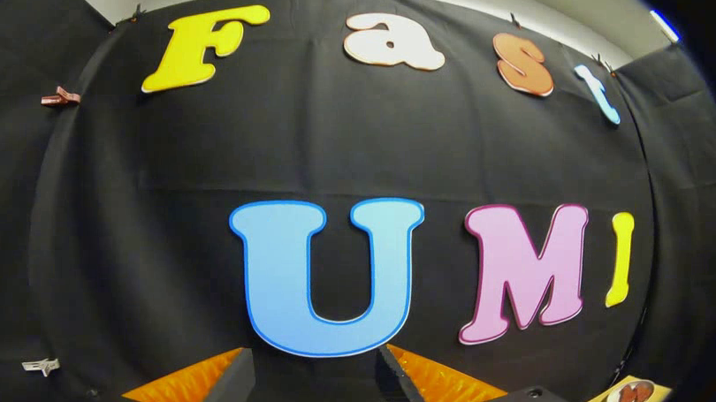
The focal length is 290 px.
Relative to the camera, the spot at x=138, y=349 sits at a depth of 13 inches.
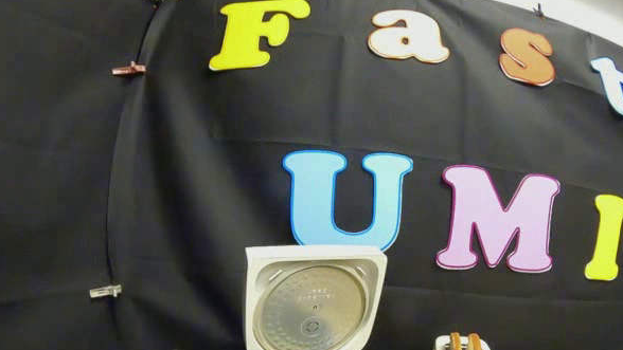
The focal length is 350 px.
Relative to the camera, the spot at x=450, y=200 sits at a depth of 33 inches.
